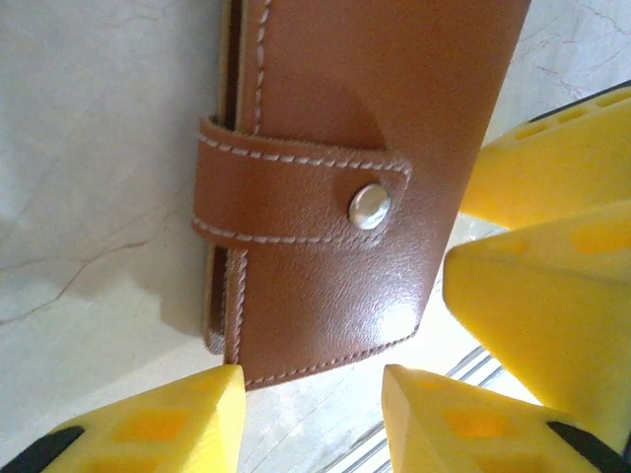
(1) Tell me whether the strap at (287,197) needs to go down or up in the image to reach the holder at (335,109).
Solution: up
(2) In the frame, is the round metal snap at (370,207) left or right of the gripper jaws?
Solution: right
(3) If the holder at (335,109) is your reference, is the round metal snap at (370,207) up or down in this image?
Solution: down
